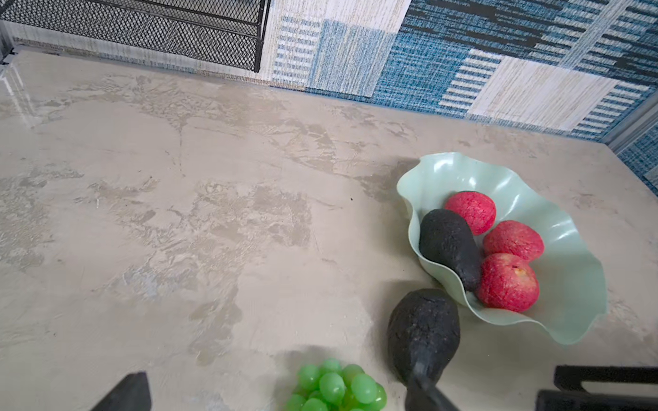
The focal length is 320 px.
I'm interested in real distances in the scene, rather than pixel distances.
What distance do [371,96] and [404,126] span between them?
98 millimetres

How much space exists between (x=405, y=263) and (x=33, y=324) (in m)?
0.371

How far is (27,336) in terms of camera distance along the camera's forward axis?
21.6 centimetres

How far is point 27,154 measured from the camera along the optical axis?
0.309 metres

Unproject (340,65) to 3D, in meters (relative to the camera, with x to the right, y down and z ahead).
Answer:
(0.014, -0.233, 0.582)

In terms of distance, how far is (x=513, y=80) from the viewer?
0.675 meters

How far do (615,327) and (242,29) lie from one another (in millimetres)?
601

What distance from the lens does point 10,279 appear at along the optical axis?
0.233 meters

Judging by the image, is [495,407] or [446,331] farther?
[495,407]

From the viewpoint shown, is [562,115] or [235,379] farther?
[562,115]

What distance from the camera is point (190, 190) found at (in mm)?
355

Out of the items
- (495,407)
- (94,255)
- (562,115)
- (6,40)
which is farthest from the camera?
(562,115)

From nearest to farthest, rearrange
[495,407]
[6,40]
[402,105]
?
[495,407], [6,40], [402,105]

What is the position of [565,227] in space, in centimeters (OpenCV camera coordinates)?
(27.8, 2.6, 43.8)

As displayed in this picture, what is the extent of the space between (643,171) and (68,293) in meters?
1.024

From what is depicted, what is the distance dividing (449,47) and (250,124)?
38.0cm

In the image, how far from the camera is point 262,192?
15.30 inches

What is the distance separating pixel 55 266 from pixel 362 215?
337mm

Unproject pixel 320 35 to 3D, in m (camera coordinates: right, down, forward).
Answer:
(-0.020, -0.264, 0.539)

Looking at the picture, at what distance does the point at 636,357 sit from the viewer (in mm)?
422

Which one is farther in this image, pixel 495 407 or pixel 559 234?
pixel 559 234

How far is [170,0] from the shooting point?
0.442 meters

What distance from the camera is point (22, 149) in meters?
0.312
